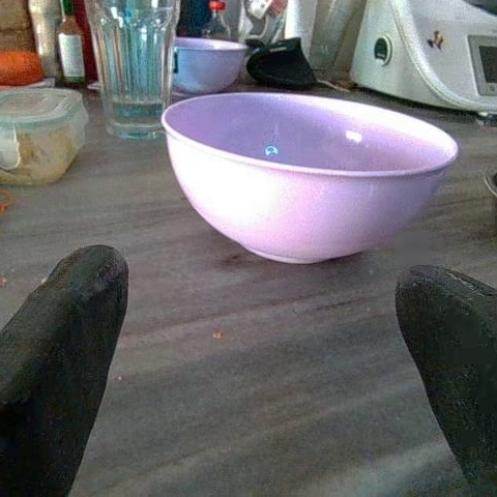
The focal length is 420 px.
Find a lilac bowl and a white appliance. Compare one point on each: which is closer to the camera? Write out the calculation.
Lilac bowl: pixel (304, 178), depth ≈ 15.5 cm
White appliance: pixel (449, 54), depth ≈ 51.9 cm
Compare the depths: 15.5 < 51.9
Closer: lilac bowl
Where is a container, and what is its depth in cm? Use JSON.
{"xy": [26, 132], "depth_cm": 25.0}
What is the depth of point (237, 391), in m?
0.143
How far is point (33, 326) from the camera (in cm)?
6.5
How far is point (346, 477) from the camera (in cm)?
12.0
